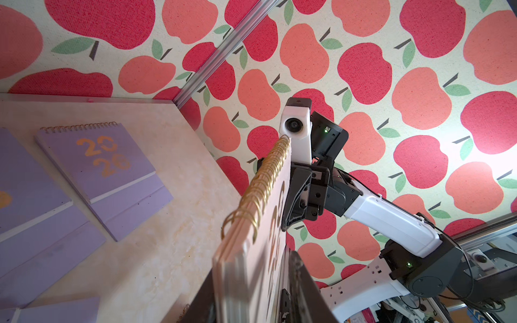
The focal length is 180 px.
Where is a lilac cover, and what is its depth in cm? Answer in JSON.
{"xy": [60, 143], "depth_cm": 31.0}
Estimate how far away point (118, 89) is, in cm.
49.4
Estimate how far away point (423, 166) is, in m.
0.617
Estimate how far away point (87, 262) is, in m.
0.266
